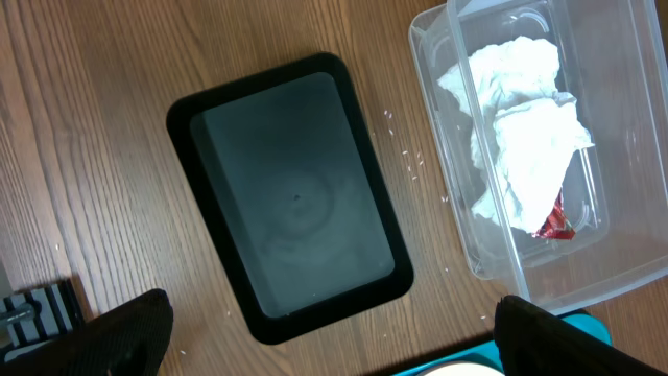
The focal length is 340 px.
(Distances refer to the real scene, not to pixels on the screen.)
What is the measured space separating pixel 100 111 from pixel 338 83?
0.838ft

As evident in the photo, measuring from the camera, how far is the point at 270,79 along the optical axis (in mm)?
366

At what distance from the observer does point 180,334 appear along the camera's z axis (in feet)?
1.275

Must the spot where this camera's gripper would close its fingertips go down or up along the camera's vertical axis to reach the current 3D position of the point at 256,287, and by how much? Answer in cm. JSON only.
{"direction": "down", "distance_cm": 8.0}

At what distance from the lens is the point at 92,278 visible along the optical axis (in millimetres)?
371

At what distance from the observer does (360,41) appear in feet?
1.242

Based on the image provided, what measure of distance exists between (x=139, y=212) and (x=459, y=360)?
42.0 centimetres

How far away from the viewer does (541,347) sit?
0.248 ft

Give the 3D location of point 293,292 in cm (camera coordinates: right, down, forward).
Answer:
(-4.9, 12.2, 39.8)

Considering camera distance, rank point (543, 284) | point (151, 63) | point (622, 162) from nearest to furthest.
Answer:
point (151, 63) < point (622, 162) < point (543, 284)

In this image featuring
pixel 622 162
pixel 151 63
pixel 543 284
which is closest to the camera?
pixel 151 63

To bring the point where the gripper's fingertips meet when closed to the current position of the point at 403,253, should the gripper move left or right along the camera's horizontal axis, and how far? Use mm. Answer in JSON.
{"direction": "right", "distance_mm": 83}

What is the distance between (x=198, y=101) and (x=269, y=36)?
0.343 ft

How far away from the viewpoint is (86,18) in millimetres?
346

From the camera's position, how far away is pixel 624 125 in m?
0.366

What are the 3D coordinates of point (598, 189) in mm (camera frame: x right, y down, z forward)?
(326, 0, 415)

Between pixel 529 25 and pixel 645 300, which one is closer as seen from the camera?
pixel 529 25

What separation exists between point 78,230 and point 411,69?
410 millimetres

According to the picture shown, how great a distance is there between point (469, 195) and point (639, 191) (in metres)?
0.176

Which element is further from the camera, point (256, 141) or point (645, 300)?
point (645, 300)

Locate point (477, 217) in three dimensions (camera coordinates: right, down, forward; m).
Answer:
(0.170, 0.034, 0.403)

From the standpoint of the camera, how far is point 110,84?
1.162 ft

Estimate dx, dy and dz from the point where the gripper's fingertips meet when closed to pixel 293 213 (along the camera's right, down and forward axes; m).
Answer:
(-0.046, -0.006, 0.293)

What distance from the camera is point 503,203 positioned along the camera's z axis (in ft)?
1.028

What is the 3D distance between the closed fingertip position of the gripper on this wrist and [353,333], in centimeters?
34.8

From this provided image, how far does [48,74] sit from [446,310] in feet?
1.702
